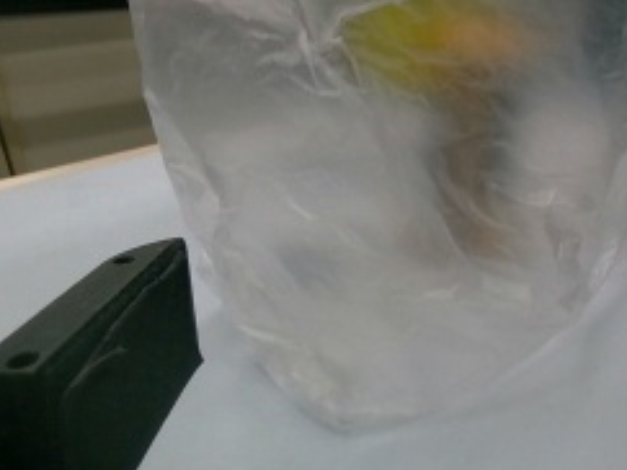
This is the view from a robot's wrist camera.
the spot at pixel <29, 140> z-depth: 152.7 cm
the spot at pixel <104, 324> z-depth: 7.5 cm
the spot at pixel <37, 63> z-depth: 147.1 cm
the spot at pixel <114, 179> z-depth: 45.9 cm
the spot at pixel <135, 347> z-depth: 8.1 cm
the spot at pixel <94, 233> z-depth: 38.0 cm
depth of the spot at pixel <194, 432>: 22.9 cm
